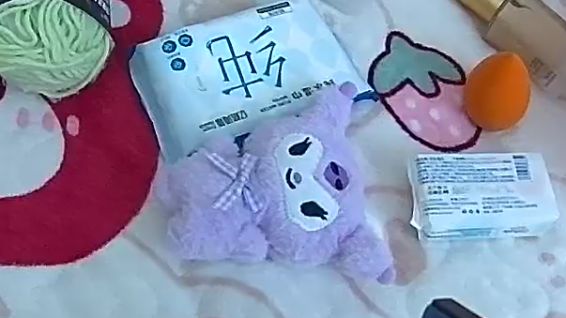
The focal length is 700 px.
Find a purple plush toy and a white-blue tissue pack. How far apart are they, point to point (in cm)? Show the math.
Purple plush toy: pixel (281, 188), depth: about 33.2 cm
White-blue tissue pack: pixel (245, 70), depth: about 38.9 cm
Offset in the image plane: about 6.3 cm
Depth offset = 38.9 - 33.2 = 5.7 cm
Distance = sqrt(offset in the image plane^2 + depth offset^2) = sqrt(6.3^2 + 5.7^2) = 8.5 cm
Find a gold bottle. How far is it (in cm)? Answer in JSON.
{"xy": [520, 14], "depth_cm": 40.3}
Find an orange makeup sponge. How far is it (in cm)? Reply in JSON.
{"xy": [501, 94], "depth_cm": 36.6}
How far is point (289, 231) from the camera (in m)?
0.33
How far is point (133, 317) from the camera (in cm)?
33.4
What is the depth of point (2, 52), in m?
0.35
